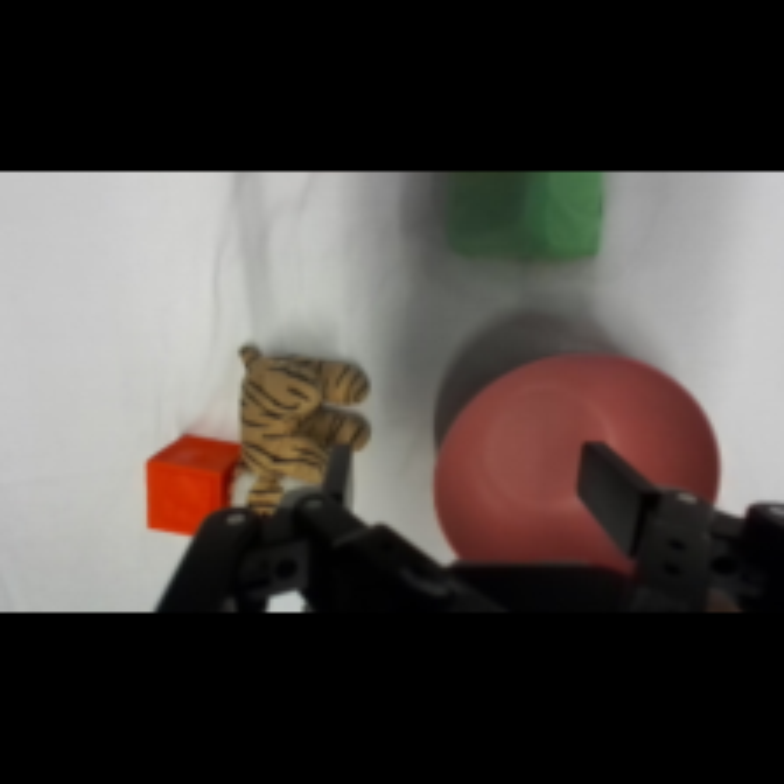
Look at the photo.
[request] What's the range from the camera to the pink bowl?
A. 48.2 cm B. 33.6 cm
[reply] B.
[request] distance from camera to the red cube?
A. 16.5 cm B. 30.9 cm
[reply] B.
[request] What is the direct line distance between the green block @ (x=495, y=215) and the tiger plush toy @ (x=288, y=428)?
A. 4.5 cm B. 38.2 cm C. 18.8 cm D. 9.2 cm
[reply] C.
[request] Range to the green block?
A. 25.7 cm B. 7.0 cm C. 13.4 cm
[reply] A.
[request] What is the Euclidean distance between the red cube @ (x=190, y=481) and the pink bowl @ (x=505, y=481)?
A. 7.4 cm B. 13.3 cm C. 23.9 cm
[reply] C.
